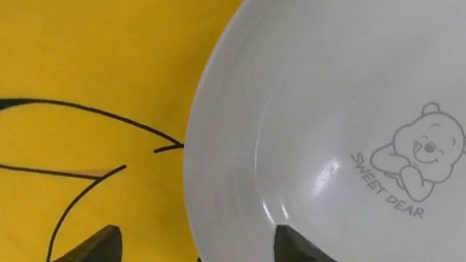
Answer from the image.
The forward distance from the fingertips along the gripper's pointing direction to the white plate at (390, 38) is 6 centimetres.
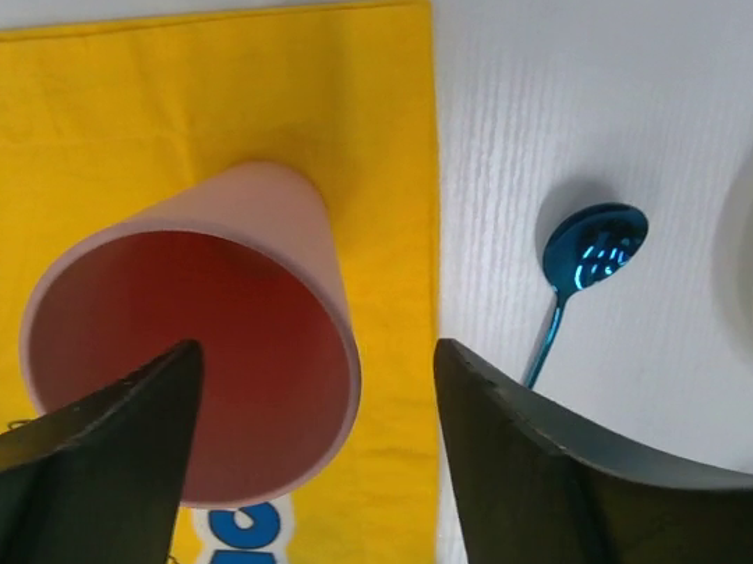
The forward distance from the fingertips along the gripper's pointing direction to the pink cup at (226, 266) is 9 centimetres.
